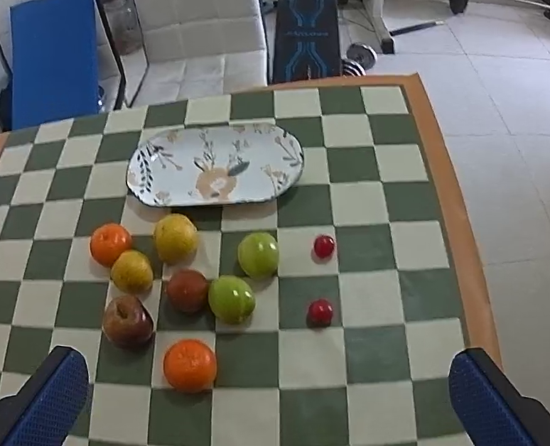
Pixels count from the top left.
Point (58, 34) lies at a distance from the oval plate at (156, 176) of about 0.80 m.
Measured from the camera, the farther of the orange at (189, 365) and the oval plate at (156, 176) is the oval plate.
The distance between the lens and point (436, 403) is 0.46 m.
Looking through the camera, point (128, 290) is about 0.55 m away.
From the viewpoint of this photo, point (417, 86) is 0.76 m away.
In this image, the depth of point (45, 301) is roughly 0.57 m.
